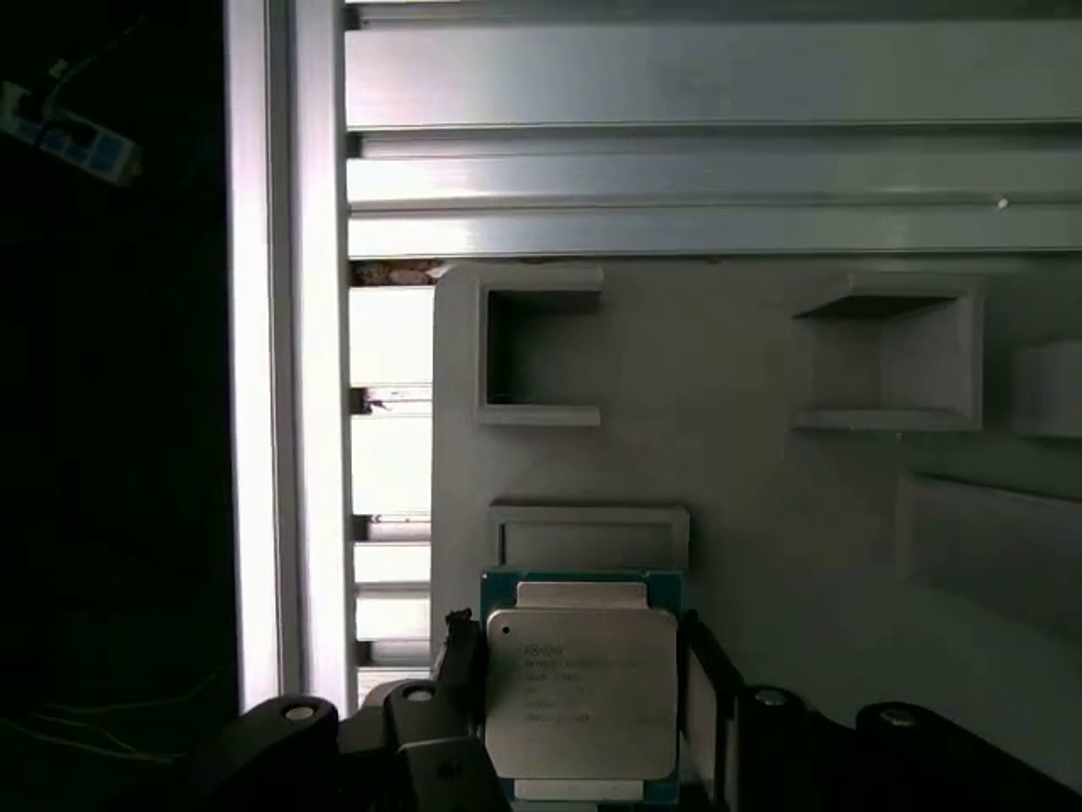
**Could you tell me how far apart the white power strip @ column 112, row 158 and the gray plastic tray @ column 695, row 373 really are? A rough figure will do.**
~45 inches.

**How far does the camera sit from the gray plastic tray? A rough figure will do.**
~8 inches.

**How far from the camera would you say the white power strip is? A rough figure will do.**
~40 inches.

